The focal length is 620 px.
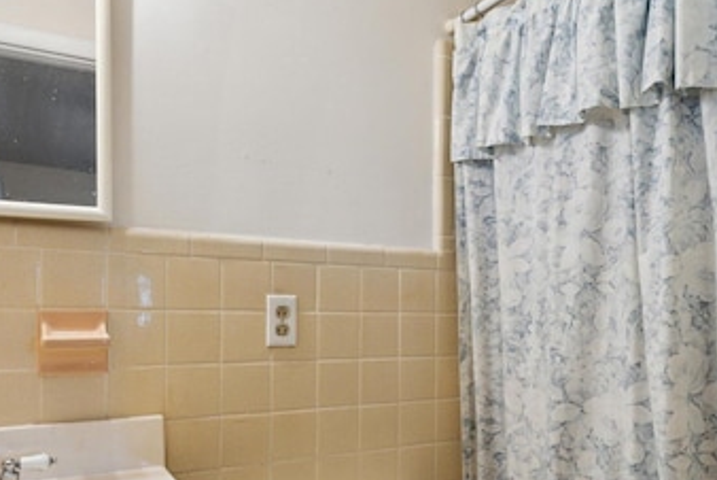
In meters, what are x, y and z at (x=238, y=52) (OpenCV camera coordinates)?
(-0.26, -0.40, 1.43)

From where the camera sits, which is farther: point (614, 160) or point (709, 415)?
point (614, 160)

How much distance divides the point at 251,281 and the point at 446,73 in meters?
0.77

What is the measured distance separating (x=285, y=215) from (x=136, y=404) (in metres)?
0.52

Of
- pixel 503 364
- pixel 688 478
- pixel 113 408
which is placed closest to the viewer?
pixel 688 478

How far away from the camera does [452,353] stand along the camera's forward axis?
5.25 ft

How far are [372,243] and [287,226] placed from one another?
223 millimetres

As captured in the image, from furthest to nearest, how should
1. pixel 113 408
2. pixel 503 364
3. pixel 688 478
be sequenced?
pixel 503 364 > pixel 113 408 > pixel 688 478

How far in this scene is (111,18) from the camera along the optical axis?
1.31 meters

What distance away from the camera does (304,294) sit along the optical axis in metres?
1.41

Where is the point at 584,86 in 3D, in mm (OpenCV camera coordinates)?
(444, -294, 1248)

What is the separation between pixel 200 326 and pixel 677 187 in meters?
0.96

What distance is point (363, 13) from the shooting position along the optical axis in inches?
62.9

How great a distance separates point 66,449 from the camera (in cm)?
113

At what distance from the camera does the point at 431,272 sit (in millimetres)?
1596

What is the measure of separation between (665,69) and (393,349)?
828mm

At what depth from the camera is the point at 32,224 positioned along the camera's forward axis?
119 centimetres

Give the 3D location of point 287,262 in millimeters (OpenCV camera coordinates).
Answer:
(-159, 56, 1404)

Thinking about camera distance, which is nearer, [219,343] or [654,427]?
[654,427]

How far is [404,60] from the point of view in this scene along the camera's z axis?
164 cm

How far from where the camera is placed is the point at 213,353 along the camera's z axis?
131 cm

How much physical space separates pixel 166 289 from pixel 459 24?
996 millimetres

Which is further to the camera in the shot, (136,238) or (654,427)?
(136,238)
